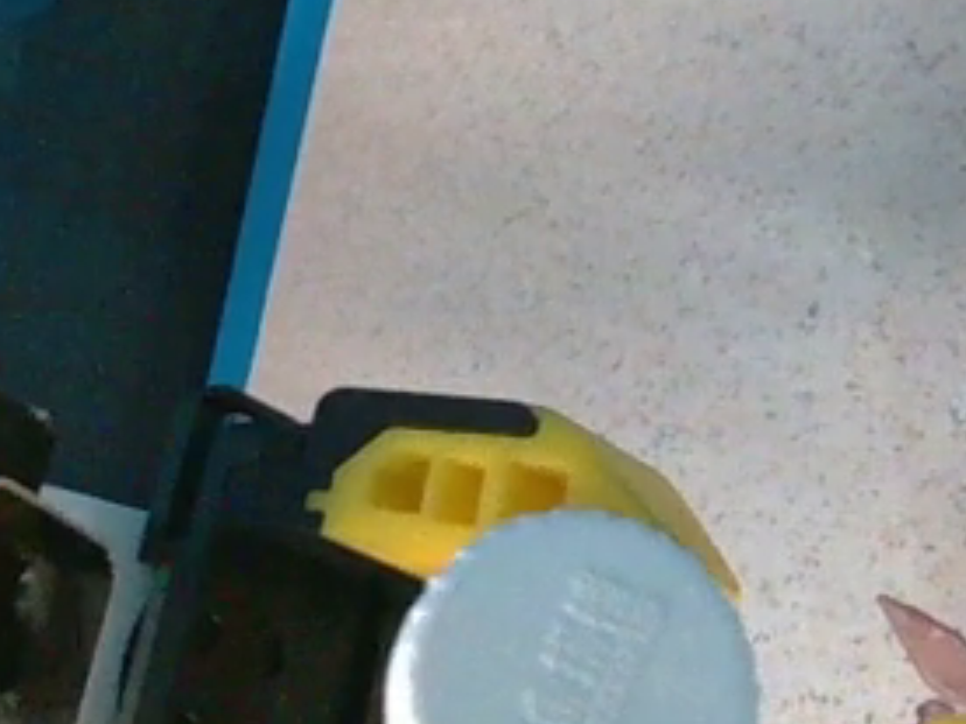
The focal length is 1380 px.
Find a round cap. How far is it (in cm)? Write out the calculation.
Position in the image: (575, 669)
Endpoints: (386, 697), (757, 697)
Size in the image = 757 - 386 = 371 px
Real size ≈ 4.1 cm
Depth = focal length · real size / size in the image = 1380 · 4.1 / 371 = 15.3 cm
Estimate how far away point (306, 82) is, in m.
0.796
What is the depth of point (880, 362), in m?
0.412
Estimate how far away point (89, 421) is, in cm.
82.2
